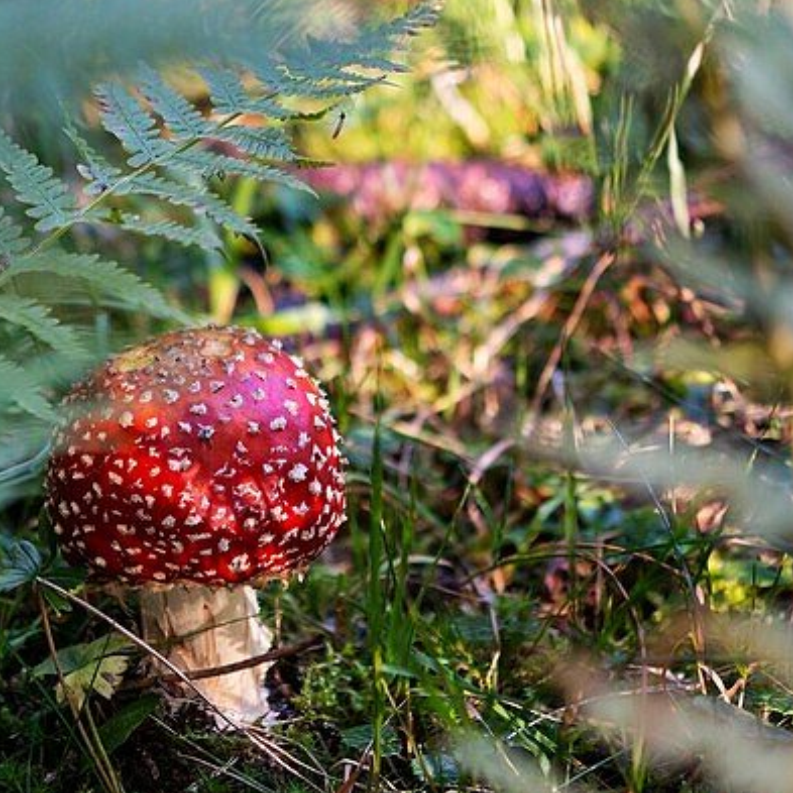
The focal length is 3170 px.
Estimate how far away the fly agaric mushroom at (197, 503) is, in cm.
73.3
